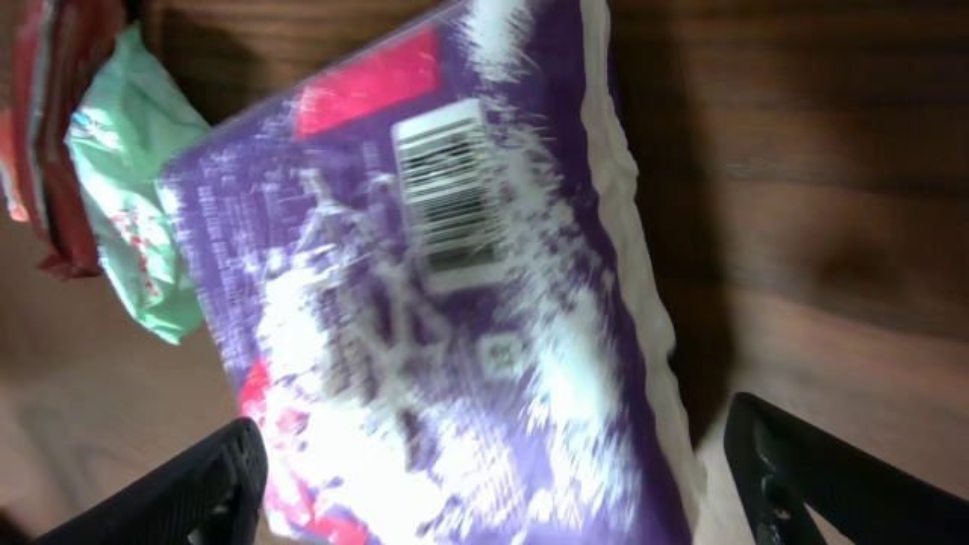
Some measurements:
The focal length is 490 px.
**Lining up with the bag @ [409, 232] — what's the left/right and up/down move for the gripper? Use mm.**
Left 13 mm, up 39 mm.

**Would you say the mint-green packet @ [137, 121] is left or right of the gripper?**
Left.

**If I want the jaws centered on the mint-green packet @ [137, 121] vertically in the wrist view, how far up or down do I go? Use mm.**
Up 48 mm.

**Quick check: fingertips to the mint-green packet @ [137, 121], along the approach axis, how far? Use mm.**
Approx. 98 mm.

